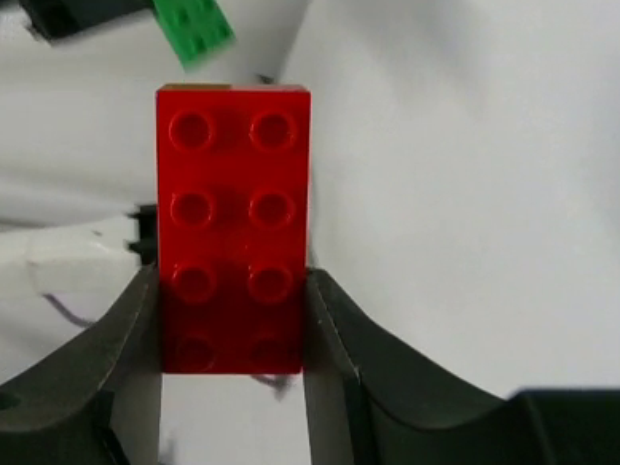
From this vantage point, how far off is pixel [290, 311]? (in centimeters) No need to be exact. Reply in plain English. Pixel [290, 311] has a depth from the camera of 13 centimeters.
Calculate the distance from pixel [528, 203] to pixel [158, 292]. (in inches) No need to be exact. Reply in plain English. As the crow flies, pixel [528, 203] to pixel [158, 292] is 11 inches.
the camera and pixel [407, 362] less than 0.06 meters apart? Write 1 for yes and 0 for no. 0
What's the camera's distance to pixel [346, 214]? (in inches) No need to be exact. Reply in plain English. Looking through the camera, pixel [346, 214] is about 22 inches away.
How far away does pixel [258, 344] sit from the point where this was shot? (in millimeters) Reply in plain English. Pixel [258, 344] sits 133 millimeters from the camera.
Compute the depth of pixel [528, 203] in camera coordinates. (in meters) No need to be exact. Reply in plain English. In this image, the depth of pixel [528, 203] is roughly 0.37 meters.
